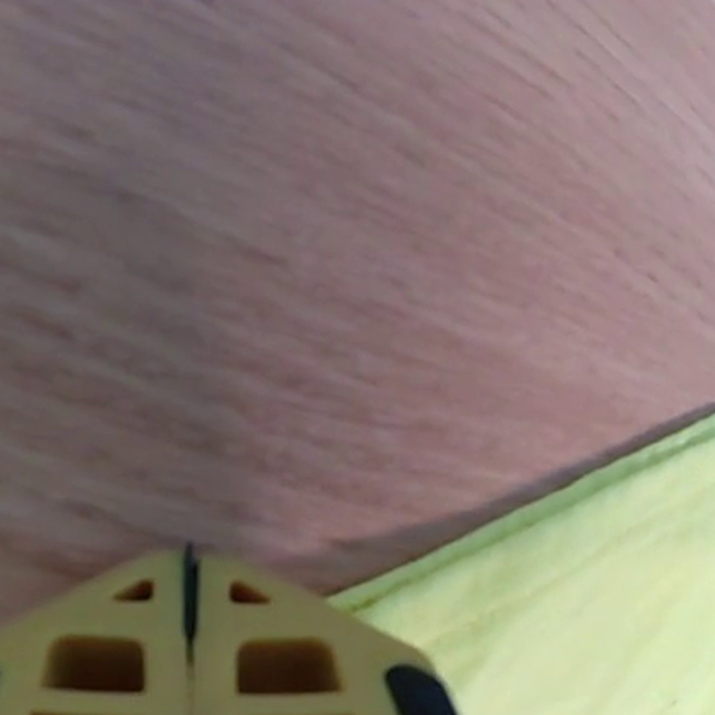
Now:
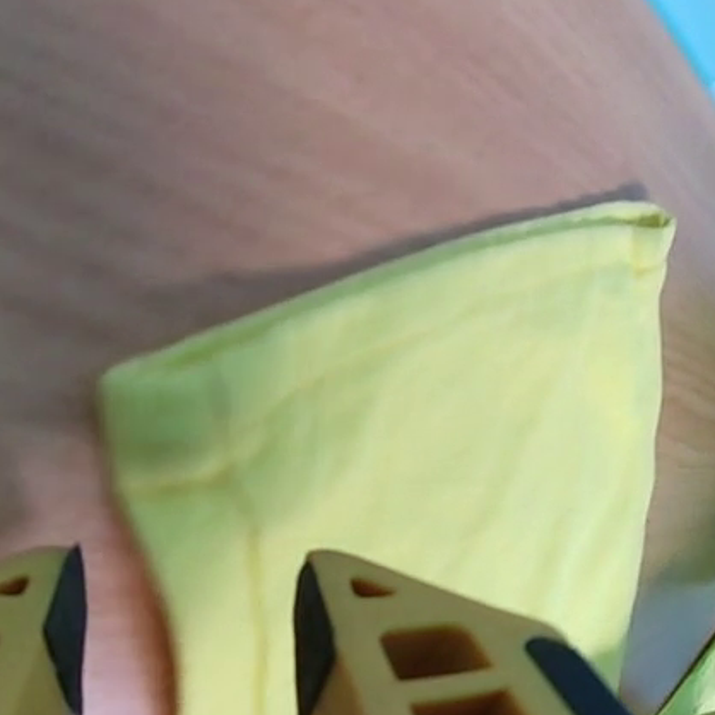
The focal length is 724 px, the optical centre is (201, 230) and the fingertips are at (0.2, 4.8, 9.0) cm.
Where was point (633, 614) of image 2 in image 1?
out of view
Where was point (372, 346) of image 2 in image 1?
[495, 602]
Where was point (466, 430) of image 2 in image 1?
[582, 654]
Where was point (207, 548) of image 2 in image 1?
out of view
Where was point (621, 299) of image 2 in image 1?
out of view
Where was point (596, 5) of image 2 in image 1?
out of view
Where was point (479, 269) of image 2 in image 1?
[625, 501]
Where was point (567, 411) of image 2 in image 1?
[693, 609]
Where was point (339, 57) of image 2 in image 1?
[501, 281]
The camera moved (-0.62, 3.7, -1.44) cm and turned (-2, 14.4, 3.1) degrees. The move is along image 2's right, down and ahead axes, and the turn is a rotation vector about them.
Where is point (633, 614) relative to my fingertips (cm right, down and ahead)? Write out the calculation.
Same point in image 1: out of view, so can't triangulate
Depth by eye ≈ 22.0 cm
Right of the camera ≈ 18.0 cm
Down from the camera ≈ 15.9 cm
Offset = (right, down, depth) - fingertips = (18.0, 15.9, 22.0) - (0.2, 4.8, 9.0) = (17.8, 11.1, 13.0) cm
Between the fingers? no
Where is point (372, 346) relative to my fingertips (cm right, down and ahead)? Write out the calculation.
Same point in image 1: (495, 602)
Lens distortion: too large to triangulate
Depth by eye ≈ 13.7 cm
Right of the camera = (x - centre x) · depth / focal length = (372 - 201) · 13.7 / 724 = 3.2 cm
Down from the camera = (y - centre y) · depth / focal length = (346 - 230) · 13.7 / 724 = 2.2 cm
Offset = (right, down, depth) - fingertips = (3.2, 2.2, 13.7) - (0.2, 4.8, 9.0) = (3.0, -2.6, 4.7) cm
Between the fingers? no
